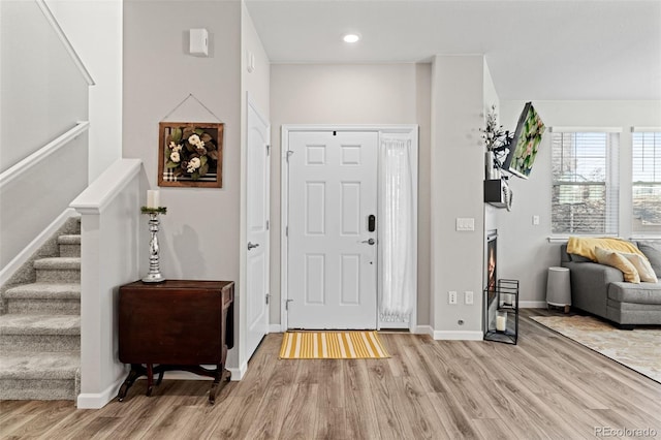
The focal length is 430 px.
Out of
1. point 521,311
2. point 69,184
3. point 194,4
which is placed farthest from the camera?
point 521,311

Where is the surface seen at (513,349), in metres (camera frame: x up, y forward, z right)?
(-1.13, 3.76, 1.60)

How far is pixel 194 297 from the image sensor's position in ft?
8.85

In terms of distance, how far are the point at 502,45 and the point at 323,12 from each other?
170 centimetres

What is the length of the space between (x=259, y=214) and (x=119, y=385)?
1.71 meters

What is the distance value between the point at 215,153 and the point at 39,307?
1.67 metres

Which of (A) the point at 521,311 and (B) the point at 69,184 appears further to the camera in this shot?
(A) the point at 521,311

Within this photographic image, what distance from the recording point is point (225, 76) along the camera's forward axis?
3076 millimetres

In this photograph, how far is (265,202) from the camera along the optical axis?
13.7 ft

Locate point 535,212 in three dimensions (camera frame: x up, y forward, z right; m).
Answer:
(0.10, 5.57, 2.64)

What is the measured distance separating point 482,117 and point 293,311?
2.65 m

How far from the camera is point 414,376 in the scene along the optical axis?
3.12 meters

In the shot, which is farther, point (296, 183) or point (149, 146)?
point (296, 183)

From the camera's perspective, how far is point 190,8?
3.08 metres

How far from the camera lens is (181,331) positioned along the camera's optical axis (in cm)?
269

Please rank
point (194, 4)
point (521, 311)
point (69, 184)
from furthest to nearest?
point (521, 311), point (69, 184), point (194, 4)

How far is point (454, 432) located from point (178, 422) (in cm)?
151

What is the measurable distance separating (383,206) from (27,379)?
3.15 m

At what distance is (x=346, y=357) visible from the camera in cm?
355

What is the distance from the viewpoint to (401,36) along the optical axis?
371 cm

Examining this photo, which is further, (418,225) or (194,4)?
(418,225)

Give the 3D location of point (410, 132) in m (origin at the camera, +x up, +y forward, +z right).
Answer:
(0.88, 4.34, 0.81)

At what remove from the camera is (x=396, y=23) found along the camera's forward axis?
346 centimetres
